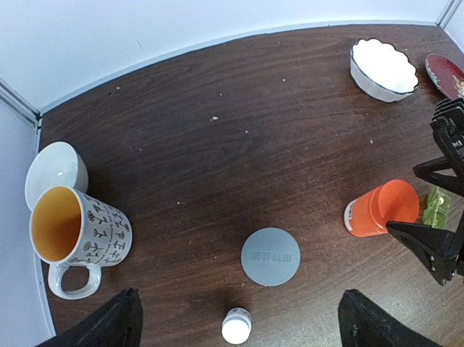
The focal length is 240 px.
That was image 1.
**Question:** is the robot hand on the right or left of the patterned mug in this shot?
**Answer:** right

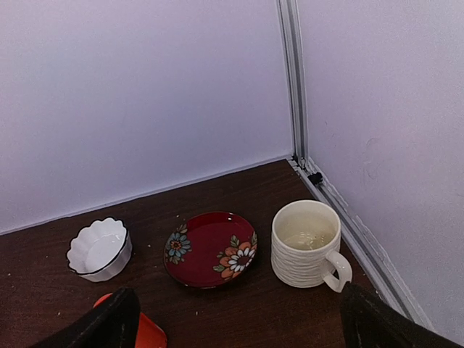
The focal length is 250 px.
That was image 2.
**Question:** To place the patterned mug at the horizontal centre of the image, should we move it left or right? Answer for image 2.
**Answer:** left

